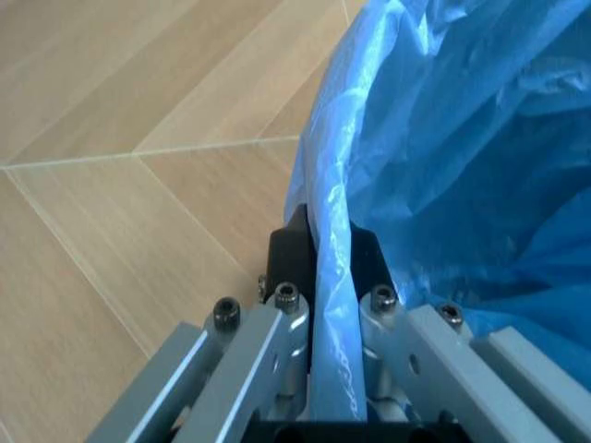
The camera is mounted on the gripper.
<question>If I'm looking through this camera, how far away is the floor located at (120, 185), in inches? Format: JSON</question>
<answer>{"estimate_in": 18}</answer>
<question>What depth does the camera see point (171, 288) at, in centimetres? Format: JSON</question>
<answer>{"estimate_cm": 41}</answer>
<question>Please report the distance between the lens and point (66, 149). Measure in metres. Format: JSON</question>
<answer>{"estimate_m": 0.48}</answer>
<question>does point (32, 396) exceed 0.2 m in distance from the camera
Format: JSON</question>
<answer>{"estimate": true}</answer>
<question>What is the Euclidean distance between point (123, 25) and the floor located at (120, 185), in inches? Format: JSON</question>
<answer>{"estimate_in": 12}</answer>
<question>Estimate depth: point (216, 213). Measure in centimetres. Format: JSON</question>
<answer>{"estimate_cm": 45}</answer>
